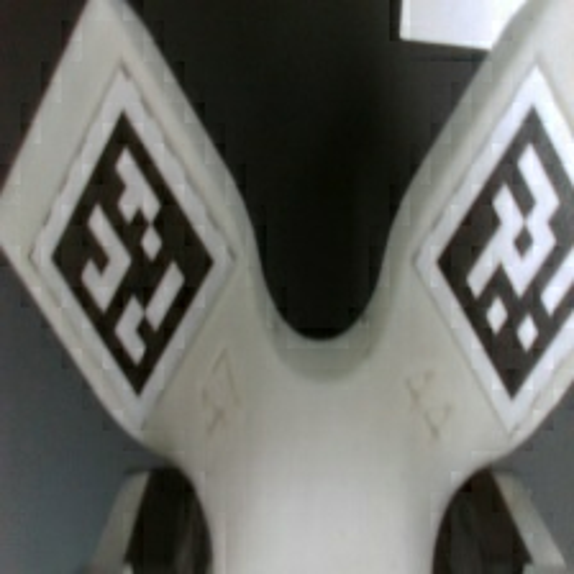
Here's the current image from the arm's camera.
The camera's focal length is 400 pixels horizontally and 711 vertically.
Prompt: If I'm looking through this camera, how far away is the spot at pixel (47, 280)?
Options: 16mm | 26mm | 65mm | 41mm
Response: 65mm

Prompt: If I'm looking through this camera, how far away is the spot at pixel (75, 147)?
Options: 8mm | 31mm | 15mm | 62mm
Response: 62mm

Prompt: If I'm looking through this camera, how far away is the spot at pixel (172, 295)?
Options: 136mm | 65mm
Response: 65mm

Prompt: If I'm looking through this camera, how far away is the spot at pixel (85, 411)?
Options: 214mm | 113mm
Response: 113mm

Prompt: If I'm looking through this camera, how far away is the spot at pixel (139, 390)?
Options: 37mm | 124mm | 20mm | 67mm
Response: 67mm

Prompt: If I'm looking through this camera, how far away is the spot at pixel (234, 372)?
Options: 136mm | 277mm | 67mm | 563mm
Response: 67mm

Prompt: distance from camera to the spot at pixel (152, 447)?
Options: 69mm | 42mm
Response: 69mm

